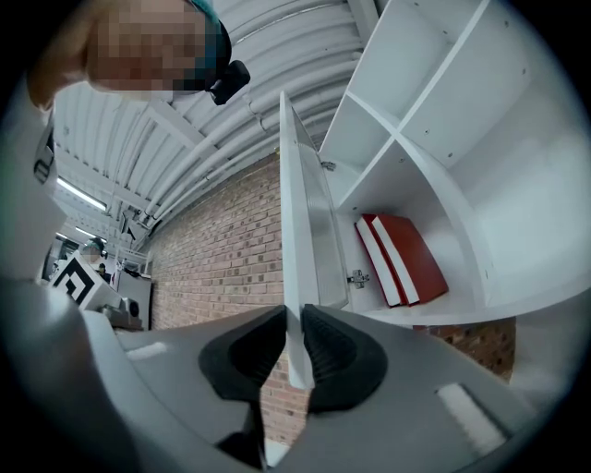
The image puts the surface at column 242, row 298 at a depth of 769 mm.
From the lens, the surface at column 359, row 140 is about 493 mm away.
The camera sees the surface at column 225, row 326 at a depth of 66 mm.
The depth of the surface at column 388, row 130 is 213 mm.
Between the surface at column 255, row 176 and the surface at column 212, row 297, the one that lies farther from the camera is the surface at column 255, row 176.
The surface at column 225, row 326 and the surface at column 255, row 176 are 1266 mm apart.
